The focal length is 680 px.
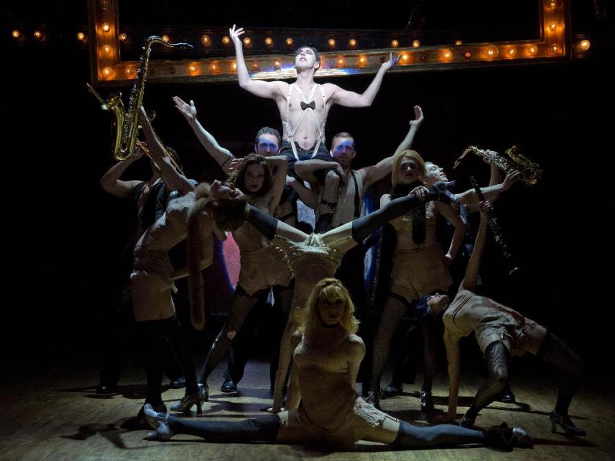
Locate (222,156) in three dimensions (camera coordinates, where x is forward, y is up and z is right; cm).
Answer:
(523, 57, -65)

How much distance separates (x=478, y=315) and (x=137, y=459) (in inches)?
80.6

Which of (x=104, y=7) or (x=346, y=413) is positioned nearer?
(x=346, y=413)

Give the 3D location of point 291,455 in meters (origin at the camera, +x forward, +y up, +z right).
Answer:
(3.30, -1.09, -0.08)

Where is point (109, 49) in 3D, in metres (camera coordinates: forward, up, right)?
(5.72, 1.52, -1.66)

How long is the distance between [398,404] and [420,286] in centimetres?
86

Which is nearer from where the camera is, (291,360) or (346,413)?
(346,413)

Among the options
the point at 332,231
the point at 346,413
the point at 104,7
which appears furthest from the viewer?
the point at 104,7

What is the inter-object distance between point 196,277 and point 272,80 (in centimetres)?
256

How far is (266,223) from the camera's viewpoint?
4014 millimetres

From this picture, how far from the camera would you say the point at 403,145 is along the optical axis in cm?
532

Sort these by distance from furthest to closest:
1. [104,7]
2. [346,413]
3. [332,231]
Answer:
[104,7], [332,231], [346,413]

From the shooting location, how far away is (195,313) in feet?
12.4

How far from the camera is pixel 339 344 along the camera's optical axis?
3303 mm

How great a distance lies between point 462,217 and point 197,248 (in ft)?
6.79

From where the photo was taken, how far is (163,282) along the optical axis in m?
4.04

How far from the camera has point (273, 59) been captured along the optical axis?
18.8ft

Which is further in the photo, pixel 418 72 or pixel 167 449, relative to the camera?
pixel 418 72

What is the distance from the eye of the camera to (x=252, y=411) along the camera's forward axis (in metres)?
4.40

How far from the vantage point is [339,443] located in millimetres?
3376

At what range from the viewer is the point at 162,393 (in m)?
4.96

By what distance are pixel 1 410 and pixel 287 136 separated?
2.85 m

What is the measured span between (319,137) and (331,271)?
1776mm
